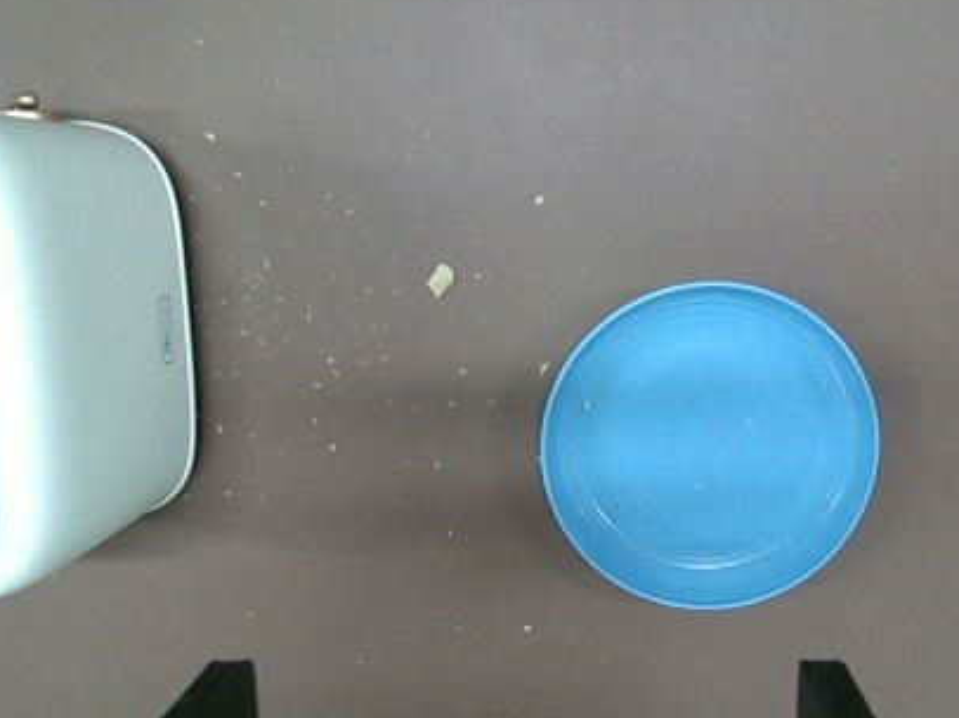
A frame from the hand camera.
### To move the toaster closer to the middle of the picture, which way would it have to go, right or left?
Right.

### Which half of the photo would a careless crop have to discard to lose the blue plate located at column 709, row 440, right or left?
Right.

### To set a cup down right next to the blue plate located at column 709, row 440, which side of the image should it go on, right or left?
Right.

